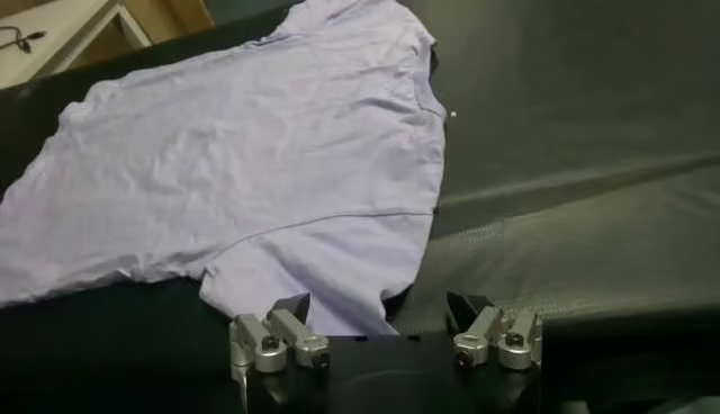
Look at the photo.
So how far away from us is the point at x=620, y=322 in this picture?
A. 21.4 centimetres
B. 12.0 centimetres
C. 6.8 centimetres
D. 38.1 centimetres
A
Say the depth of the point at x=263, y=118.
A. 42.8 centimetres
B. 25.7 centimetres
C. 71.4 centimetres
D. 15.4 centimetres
A
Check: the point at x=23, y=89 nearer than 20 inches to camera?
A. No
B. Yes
A
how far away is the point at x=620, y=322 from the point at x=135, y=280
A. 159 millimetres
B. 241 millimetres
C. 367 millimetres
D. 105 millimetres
C
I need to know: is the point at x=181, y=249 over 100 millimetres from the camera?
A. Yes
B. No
A
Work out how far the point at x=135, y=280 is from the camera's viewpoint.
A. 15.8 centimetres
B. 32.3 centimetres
B
